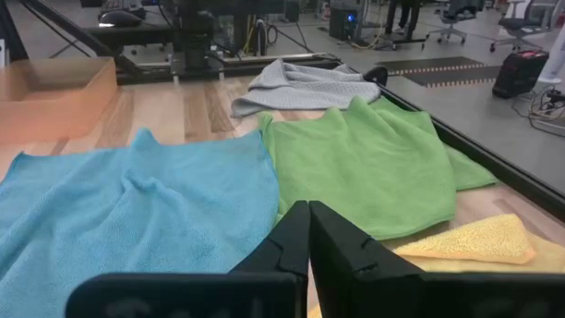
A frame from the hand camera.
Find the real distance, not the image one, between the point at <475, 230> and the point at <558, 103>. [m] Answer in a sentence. The Euclidean distance from the point at <475, 230> to the point at <558, 103> measures 3.357 metres.
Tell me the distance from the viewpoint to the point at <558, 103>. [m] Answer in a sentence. In this image, the depth of the point at <558, 103> is roughly 2.695 metres.
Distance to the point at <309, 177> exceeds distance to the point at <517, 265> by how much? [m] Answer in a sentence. The depth of the point at <309, 177> minus the depth of the point at <517, 265> comes out to 0.115 metres.
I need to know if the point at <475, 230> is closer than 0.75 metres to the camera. yes
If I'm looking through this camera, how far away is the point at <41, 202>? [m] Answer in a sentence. The distance from the camera to the point at <41, 202> is 0.314 metres.
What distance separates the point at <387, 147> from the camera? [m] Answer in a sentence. Measured from the camera, the point at <387, 147> is 0.456 metres away.
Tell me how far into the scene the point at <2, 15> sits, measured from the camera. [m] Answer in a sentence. From the viewpoint of this photo, the point at <2, 15> is 0.568 metres away.
